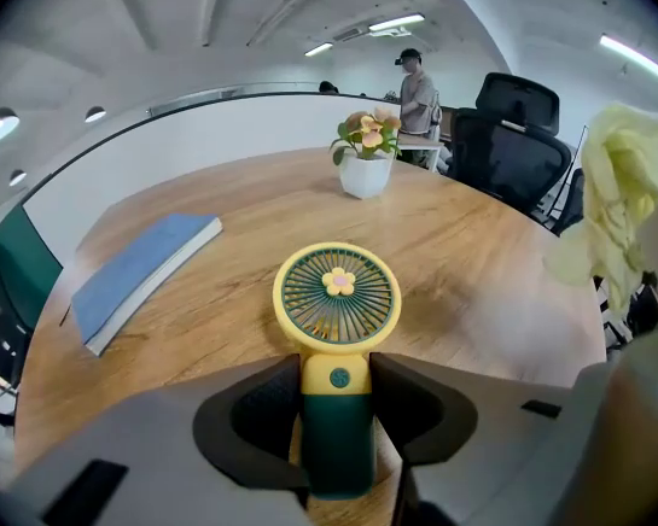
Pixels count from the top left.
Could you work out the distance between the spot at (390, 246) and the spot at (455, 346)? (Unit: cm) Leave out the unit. 12.7
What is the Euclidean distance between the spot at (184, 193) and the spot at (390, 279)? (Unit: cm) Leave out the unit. 50.6
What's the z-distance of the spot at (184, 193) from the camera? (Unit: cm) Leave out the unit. 36.8
